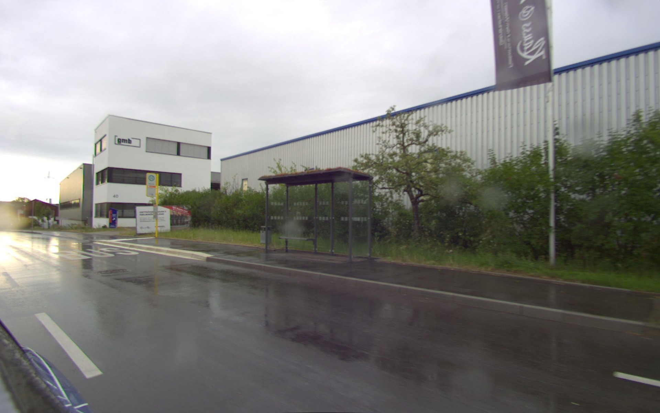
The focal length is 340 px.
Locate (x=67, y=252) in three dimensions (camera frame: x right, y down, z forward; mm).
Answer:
(-10878, 1952, 14511)

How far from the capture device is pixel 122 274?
1471 inches

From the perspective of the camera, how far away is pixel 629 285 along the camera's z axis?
18.9 feet

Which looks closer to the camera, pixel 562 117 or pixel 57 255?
pixel 562 117

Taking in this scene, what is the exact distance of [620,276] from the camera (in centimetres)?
601

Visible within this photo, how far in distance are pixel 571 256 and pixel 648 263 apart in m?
1.45

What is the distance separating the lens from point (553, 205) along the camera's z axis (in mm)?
7419

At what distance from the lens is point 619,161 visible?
6.86 m

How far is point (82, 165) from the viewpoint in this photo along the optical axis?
4608 centimetres

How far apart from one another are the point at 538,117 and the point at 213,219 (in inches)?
683

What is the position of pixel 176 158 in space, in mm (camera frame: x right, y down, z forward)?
(-18054, -5538, 41585)

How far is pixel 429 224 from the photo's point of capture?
11.1 m

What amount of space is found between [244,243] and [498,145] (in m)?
10.8

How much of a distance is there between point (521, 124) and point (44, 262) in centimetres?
1663

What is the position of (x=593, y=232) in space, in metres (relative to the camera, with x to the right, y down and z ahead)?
(5.64, 0.56, 7.19)

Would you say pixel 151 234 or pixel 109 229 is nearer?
pixel 151 234

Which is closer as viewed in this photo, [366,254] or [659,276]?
[659,276]

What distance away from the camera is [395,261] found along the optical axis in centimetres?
960

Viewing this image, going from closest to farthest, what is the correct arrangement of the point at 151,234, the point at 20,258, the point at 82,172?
the point at 20,258
the point at 151,234
the point at 82,172

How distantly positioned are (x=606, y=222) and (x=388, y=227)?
6271 millimetres

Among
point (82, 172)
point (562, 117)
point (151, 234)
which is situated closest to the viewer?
point (562, 117)

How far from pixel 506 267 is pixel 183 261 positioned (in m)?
9.89

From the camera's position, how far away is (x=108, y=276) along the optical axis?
1440 inches
